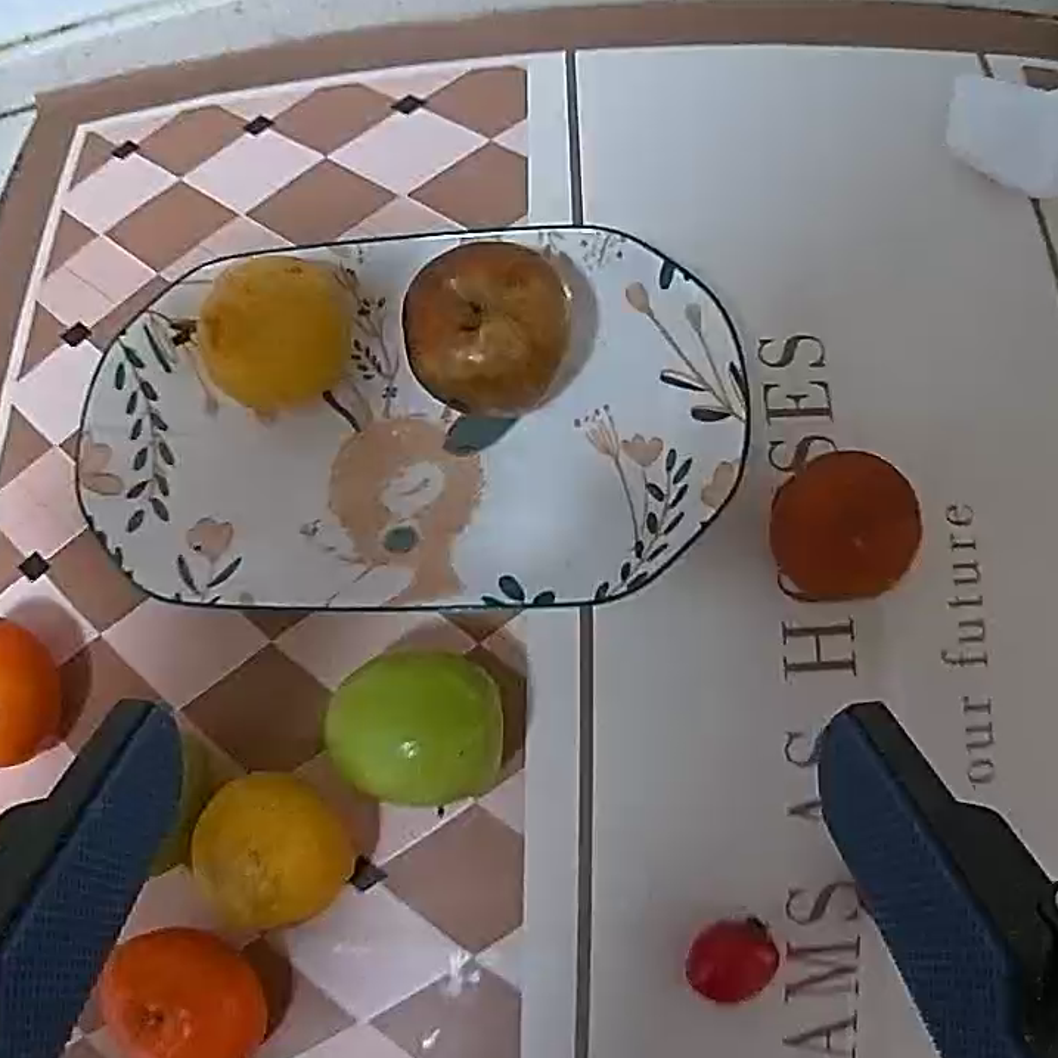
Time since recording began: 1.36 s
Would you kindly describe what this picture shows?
A gripper with two blue-padded fingers is above a surface with a diamond pattern and printed lettering, where several colourful fruits lie around and on a decorated white plate.

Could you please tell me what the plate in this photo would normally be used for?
Serving or holding food

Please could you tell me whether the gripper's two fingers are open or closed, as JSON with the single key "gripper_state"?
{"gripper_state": "open"}

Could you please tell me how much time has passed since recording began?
1.36 seconds have passed since recording began.

I'm trying to figure out if the small red fruit seen at (731, 959) or the yellow citrus seen at (275, 331) is closer to the camera. Which? Tell me briefly.
Going with the small red fruit.

